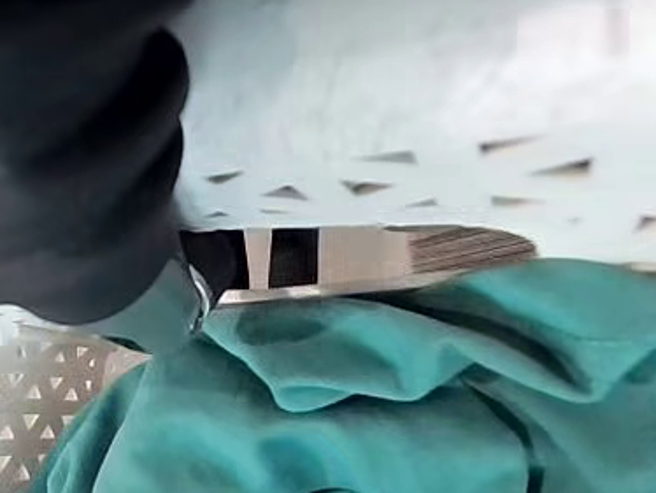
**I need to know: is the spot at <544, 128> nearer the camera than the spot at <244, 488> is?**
Yes

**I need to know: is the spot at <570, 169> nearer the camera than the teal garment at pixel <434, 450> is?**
Yes

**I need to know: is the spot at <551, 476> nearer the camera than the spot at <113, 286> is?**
No

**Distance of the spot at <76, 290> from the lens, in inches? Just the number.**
2.8

